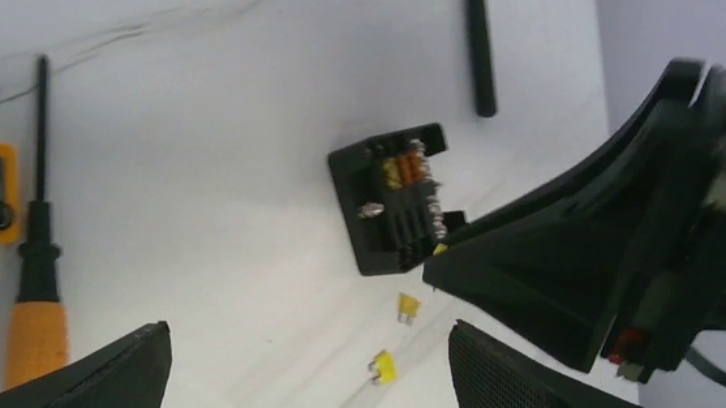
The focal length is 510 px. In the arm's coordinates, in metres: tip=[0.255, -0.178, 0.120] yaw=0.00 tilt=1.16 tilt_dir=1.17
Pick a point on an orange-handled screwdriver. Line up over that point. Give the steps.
Orange-handled screwdriver: pixel (38, 334)
Spot straight below the gripper: (130, 331)
Error right in the image ~ -0.043 m
Error up in the image ~ -0.001 m
Image right, in the arm's axes = (cos(yaw), sin(yaw)) = (cos(0.00), sin(0.00)) = (1.000, 0.000)
Image up, in the arm's axes = (-sin(yaw), cos(yaw)) = (0.000, 1.000)
Move = error right * image right + error up * image up = -0.043 * (1.000, 0.000) + (-0.001) * (0.000, 1.000) = (-0.043, -0.001) m
New position = tip + move = (0.255, -0.178) + (-0.043, -0.001) = (0.212, -0.179) m
Distance to move = sqrt((-0.043)**2 + (-0.001)**2) = 0.043 m
Lined up before the move (within 0.02 m)? 0.043 >= 0.02, so no
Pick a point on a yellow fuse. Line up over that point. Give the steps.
Yellow fuse: pixel (382, 366)
Spot straight below the gripper: (130, 331)
Error right in the image ~ 0.169 m
Error up in the image ~ -0.023 m
Image right, in the arm's axes = (cos(yaw), sin(yaw)) = (cos(0.00), sin(0.00)) = (1.000, 0.000)
Image up, in the arm's axes = (-sin(yaw), cos(yaw)) = (0.000, 1.000)
Move = error right * image right + error up * image up = 0.169 * (1.000, 0.000) + (-0.023) * (0.000, 1.000) = (0.169, -0.023) m
New position = tip + move = (0.255, -0.178) + (0.169, -0.023) = (0.424, -0.201) m
Distance to move = sqrt(0.169**2 + (-0.023)**2) = 0.171 m
Lined up before the move (within 0.02 m)? 0.171 >= 0.02, so no
